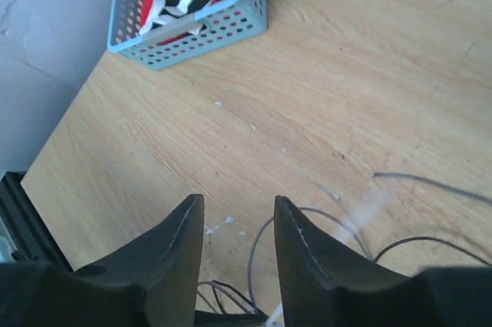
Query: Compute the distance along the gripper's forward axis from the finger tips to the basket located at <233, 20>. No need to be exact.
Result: Moving straight along its axis, the tool tip reaches the level of the basket located at <233, 20> after 33 centimetres.
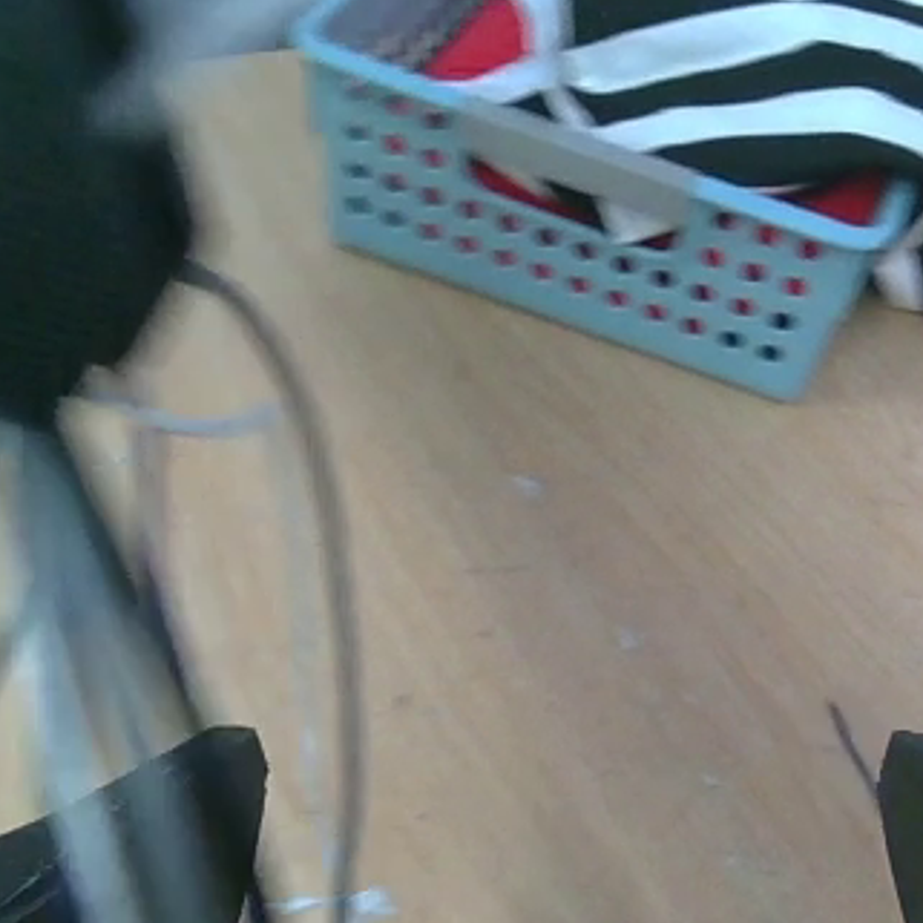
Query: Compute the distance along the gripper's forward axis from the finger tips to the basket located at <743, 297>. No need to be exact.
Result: Moving straight along its axis, the tool tip reaches the level of the basket located at <743, 297> after 26 centimetres.
